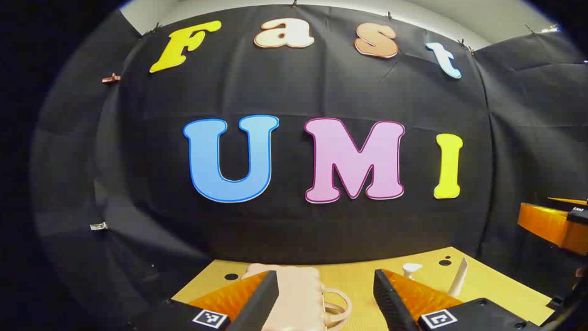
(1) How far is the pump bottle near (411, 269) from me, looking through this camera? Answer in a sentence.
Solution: The range from the camera to the pump bottle near (411, 269) is 36.4 centimeters.
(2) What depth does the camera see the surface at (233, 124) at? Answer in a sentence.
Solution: From the viewpoint of this photo, the surface at (233, 124) is 65.9 centimeters away.
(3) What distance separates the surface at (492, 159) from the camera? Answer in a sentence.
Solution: The range from the camera to the surface at (492, 159) is 62.8 centimeters.
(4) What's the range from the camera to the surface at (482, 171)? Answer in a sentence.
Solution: The z-distance from the camera to the surface at (482, 171) is 63.0 centimeters.
